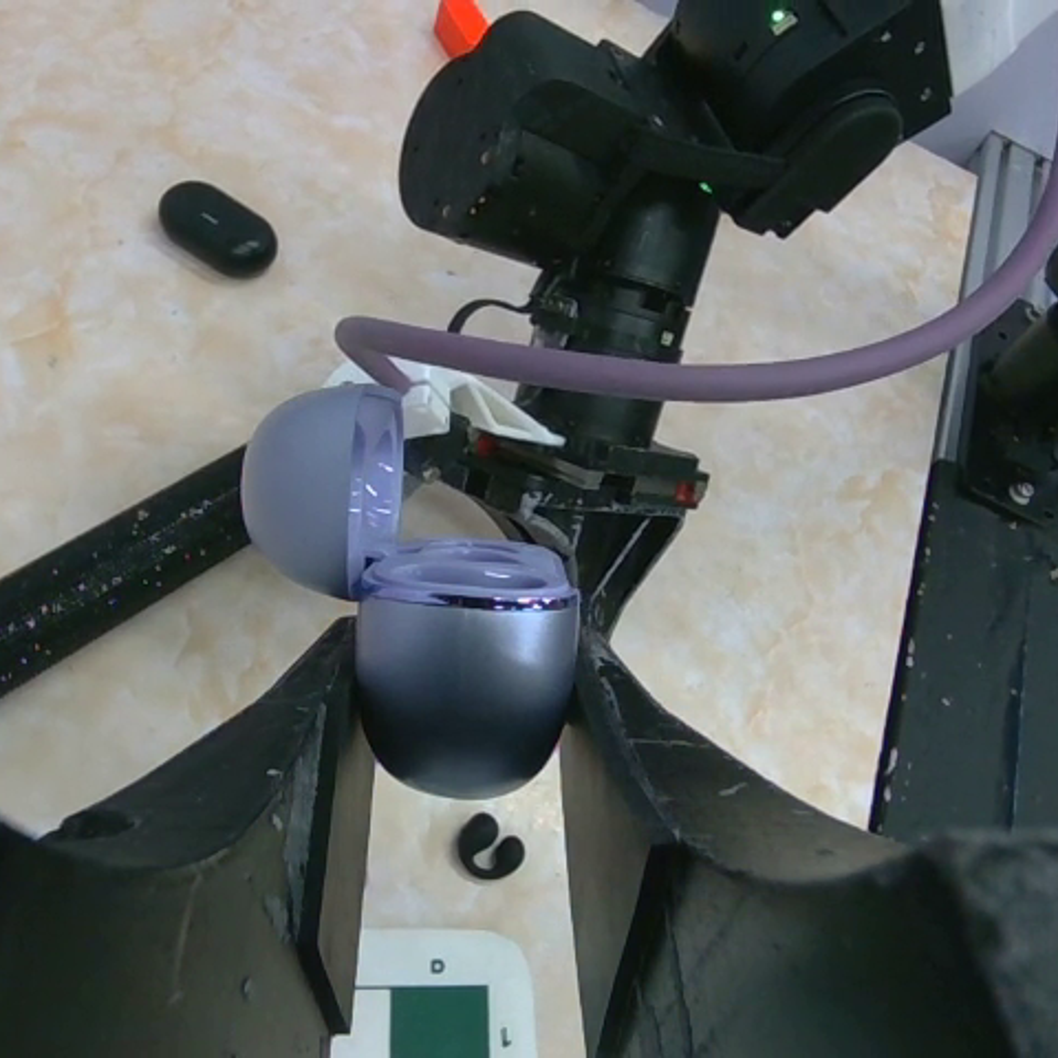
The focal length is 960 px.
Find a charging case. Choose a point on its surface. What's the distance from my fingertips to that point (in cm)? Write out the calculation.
Where the fingertips would meet: at (462, 653), depth ≈ 14.9 cm
Charging case: at (463, 600), depth ≈ 10.6 cm
Ahead = object depth - fingertip depth = 10.6 - 14.9 = -4.3 cm
Right of the fingertips ≈ 0.0 cm
Down from the fingertips ≈ -1.1 cm
Distance = √(ahead² + right² + down²) = √((-4.3)² + 0.0² + (-1.1)²) = 4.4 cm
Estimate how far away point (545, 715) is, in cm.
11.3
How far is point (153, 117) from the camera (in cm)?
55.4
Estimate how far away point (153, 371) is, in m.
0.464
